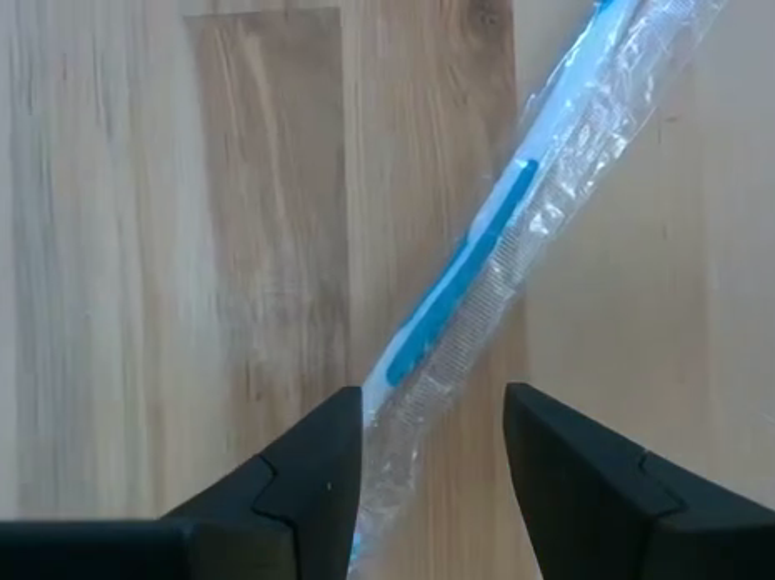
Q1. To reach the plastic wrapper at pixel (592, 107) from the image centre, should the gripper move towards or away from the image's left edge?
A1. away from

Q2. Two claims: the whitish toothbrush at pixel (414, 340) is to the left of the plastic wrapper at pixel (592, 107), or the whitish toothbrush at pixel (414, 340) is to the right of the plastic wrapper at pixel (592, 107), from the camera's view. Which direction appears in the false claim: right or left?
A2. right

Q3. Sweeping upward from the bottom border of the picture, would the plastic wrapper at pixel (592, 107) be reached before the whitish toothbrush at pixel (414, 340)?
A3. no

